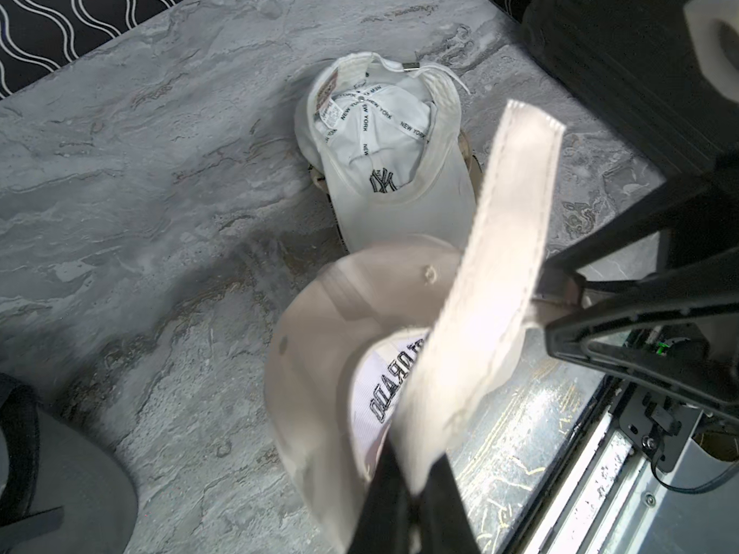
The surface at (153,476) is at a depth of 0.368 metres.
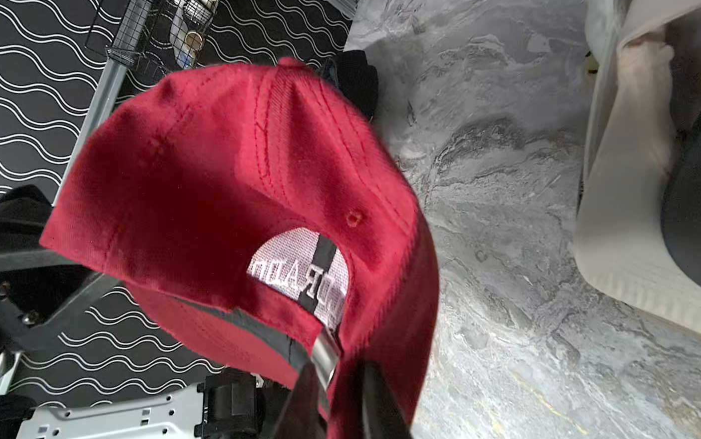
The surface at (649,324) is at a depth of 0.258 metres.
